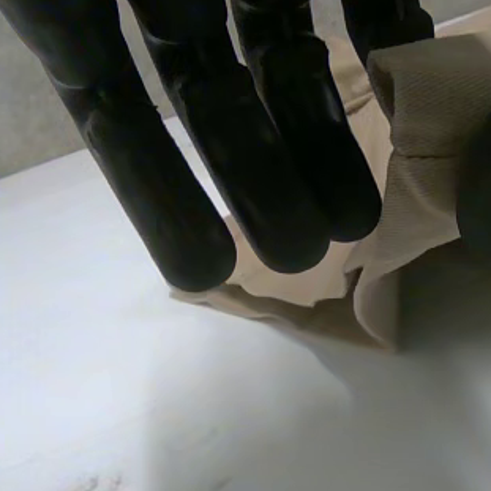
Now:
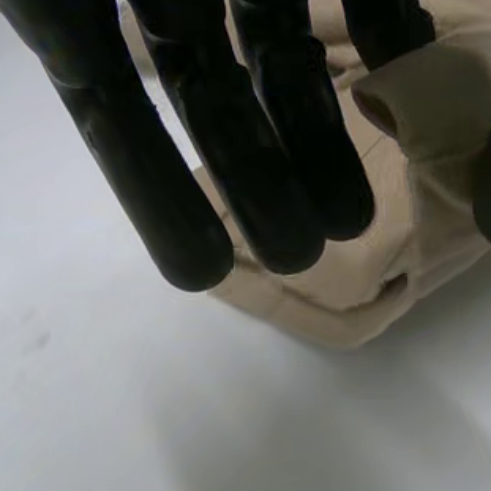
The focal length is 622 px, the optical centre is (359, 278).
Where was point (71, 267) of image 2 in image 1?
[272, 379]
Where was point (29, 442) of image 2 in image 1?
out of view
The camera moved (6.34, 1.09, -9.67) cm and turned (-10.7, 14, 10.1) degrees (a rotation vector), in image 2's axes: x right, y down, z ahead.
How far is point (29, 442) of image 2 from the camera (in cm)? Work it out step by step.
Match in image 1: out of view, so can't triangulate
Depth ≈ 25.1 cm
